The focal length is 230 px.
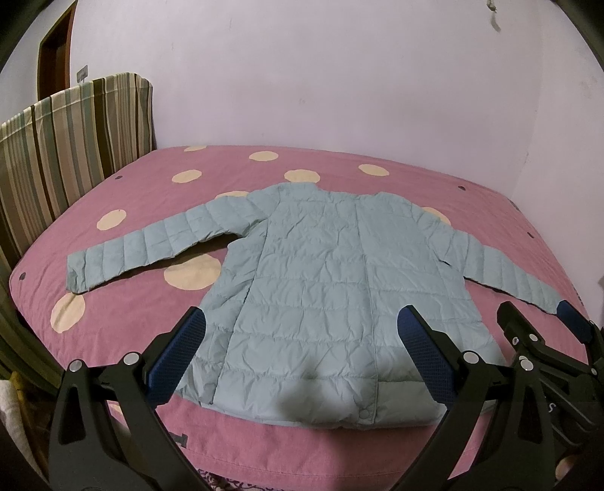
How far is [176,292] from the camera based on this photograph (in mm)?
316

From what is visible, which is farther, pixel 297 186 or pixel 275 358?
pixel 297 186

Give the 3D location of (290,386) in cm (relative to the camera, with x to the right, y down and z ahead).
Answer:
(-1.5, 14.7, 21.7)

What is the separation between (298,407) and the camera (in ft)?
0.652

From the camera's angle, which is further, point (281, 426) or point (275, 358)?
point (275, 358)

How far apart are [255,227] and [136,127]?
3.145 ft

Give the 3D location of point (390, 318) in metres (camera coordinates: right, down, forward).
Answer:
(0.119, 0.097, 0.296)

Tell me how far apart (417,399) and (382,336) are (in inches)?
3.78

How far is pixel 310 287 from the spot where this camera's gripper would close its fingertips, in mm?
202

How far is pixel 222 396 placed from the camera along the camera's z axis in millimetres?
197

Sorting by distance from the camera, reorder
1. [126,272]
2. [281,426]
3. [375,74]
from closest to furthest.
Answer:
[281,426], [126,272], [375,74]

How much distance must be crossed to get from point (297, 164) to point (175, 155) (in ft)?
1.811

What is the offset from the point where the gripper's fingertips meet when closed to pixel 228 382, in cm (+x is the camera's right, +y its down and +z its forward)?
(-8.2, 11.0, 8.1)

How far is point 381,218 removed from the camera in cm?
51.1

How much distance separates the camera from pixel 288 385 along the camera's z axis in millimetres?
218

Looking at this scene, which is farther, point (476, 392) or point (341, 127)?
point (341, 127)

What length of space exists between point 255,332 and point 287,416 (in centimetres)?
11.1

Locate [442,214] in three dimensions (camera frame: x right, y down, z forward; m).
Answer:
(0.394, -0.097, 0.575)

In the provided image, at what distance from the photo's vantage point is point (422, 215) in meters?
0.536

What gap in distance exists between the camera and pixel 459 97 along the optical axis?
627mm

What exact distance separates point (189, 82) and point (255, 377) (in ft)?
3.661

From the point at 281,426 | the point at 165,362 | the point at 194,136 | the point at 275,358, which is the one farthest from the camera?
the point at 194,136

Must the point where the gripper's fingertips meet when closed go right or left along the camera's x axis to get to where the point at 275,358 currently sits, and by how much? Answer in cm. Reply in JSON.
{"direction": "left", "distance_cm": 3.2}

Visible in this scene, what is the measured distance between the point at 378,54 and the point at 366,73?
9.9 centimetres

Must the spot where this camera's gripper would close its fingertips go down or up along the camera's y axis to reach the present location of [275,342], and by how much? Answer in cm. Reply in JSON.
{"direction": "down", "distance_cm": 7.7}

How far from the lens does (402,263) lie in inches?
15.39

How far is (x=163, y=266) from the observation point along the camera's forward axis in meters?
0.355
